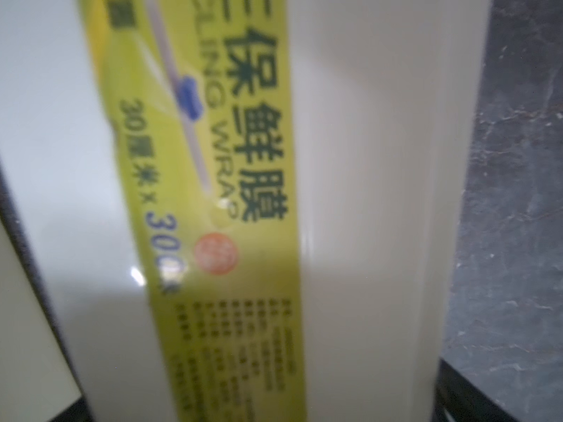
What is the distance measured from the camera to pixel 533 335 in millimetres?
187

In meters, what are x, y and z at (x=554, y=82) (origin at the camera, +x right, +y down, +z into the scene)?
(0.160, -0.070, 0.131)

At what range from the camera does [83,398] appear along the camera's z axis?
6.4 centimetres

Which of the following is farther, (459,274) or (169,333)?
(459,274)

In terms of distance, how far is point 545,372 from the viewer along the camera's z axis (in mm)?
201

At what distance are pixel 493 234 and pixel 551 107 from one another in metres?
0.078

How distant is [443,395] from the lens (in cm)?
6.7

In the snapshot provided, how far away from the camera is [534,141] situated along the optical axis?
0.140 m

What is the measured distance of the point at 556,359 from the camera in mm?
197

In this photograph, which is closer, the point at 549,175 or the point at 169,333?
the point at 169,333

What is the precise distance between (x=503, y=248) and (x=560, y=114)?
0.084 m

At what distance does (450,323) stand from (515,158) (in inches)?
4.66

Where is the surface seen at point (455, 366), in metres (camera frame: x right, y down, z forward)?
(0.146, 0.122, 0.191)

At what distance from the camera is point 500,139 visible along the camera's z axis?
138 millimetres

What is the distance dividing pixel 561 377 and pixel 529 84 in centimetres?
25.0

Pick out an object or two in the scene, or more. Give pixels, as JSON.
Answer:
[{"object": "labelled lid", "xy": [217, 183]}]

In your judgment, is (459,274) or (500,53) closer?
(500,53)

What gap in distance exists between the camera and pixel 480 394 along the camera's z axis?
0.062 m
